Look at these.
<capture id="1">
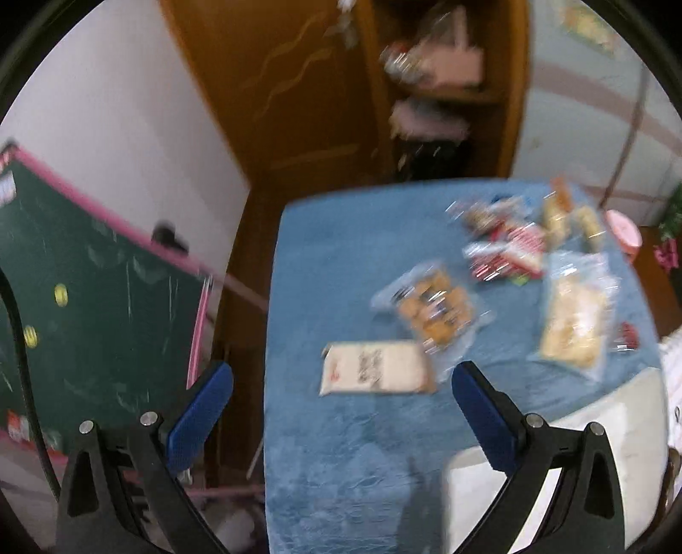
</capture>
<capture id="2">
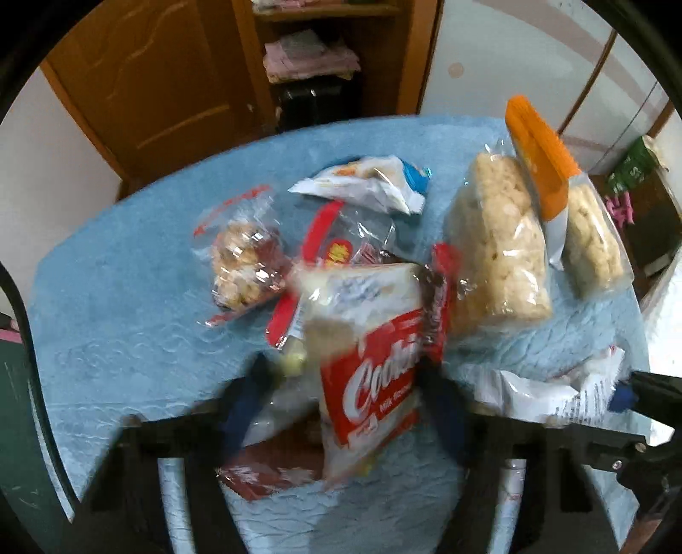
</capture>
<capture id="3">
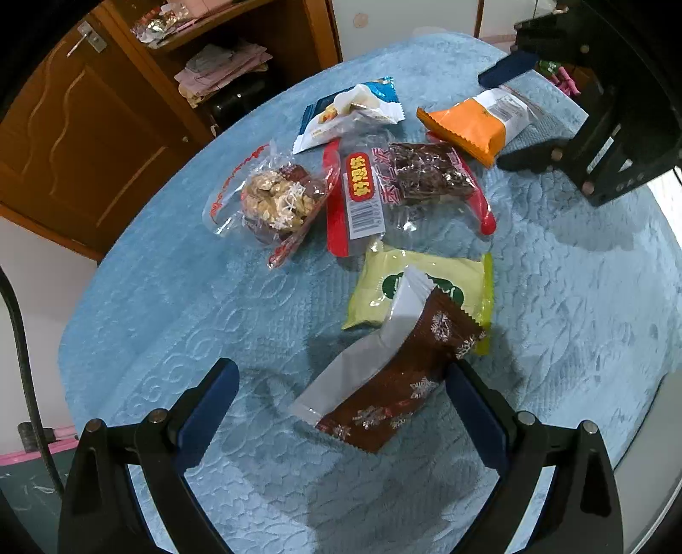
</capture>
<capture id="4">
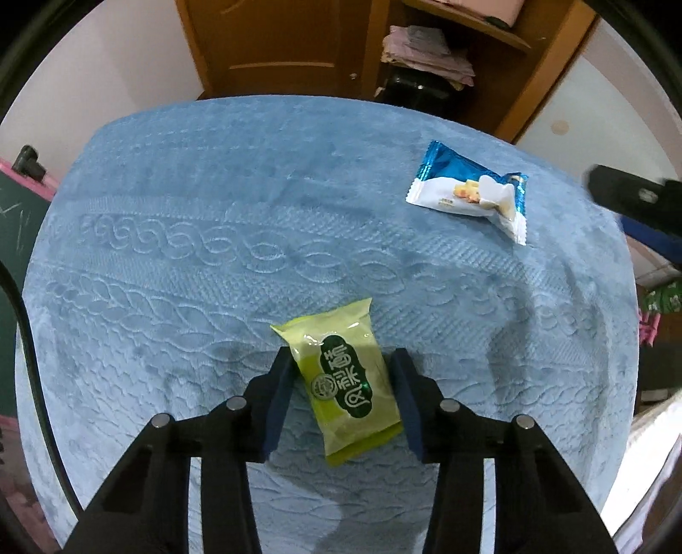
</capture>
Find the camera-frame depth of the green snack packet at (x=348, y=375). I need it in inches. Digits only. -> 4.2
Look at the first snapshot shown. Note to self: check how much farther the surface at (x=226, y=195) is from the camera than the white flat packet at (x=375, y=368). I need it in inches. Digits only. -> 38.9
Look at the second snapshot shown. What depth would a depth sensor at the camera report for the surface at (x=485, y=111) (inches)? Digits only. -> 22.4
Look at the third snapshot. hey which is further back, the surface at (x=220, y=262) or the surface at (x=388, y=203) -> surface at (x=220, y=262)
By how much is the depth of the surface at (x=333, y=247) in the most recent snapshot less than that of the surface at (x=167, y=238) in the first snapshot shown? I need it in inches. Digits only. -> 15.3
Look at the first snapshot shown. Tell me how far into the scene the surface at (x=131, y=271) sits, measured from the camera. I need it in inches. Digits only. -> 16.8
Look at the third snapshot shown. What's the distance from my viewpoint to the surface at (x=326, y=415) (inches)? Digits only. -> 4.3
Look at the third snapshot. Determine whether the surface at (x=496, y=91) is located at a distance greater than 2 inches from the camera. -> Yes
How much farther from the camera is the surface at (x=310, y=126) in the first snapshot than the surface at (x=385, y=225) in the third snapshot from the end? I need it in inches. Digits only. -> 43.2
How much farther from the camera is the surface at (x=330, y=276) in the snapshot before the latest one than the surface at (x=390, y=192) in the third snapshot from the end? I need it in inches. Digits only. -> 0.9
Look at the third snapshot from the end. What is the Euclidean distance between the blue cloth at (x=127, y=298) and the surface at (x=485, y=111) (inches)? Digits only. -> 35.9
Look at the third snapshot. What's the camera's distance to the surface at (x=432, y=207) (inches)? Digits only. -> 5.0
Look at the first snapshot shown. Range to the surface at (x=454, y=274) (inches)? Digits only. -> 13.6
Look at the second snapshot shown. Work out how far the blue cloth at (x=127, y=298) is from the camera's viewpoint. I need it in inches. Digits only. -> 5.1
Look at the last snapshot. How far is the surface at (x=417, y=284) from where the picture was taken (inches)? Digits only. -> 4.4
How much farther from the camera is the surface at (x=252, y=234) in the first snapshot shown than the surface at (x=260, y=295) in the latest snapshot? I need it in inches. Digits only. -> 52.7
